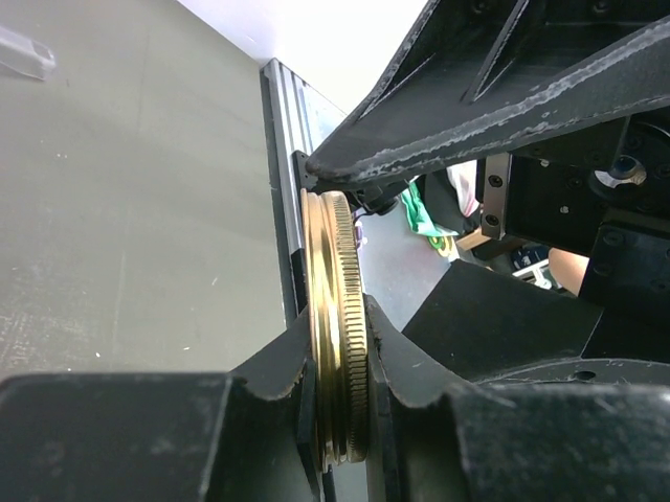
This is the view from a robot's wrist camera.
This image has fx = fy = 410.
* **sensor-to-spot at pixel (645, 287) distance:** 14.3cm
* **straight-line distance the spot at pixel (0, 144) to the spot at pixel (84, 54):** 14.9cm
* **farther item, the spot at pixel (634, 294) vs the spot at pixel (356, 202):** the spot at pixel (356, 202)
